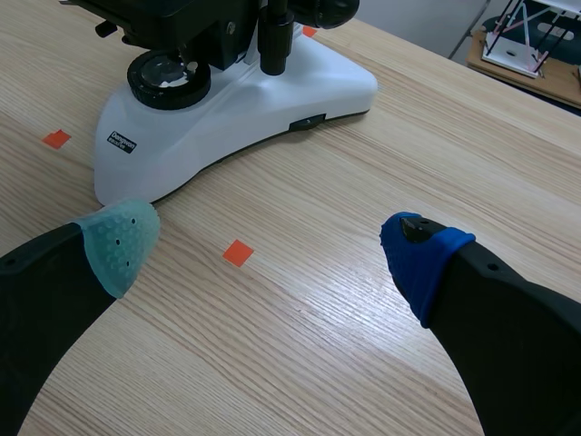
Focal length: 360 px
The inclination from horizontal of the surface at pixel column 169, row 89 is 8 degrees.
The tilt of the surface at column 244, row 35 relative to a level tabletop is 81 degrees.
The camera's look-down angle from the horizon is 60 degrees.
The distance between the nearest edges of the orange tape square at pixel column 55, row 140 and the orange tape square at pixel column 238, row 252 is 20 centimetres.
